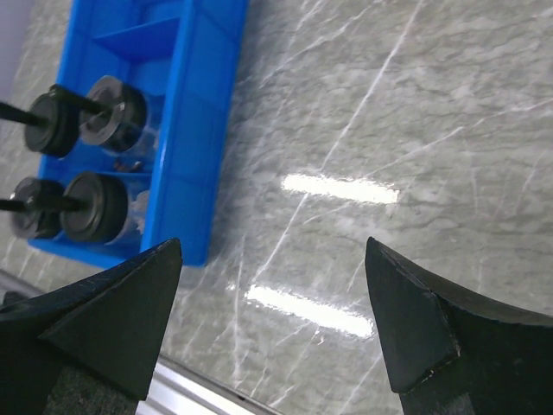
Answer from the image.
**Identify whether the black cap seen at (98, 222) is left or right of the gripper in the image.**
left

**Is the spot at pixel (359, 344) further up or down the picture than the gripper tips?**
down

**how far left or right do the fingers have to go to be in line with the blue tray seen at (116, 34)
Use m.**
left by 0.191 meters

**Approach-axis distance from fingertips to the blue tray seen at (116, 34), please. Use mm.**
roughly 320 millimeters

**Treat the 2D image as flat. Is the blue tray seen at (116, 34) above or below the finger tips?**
above

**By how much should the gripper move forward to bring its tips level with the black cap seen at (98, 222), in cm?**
roughly 8.3 centimeters

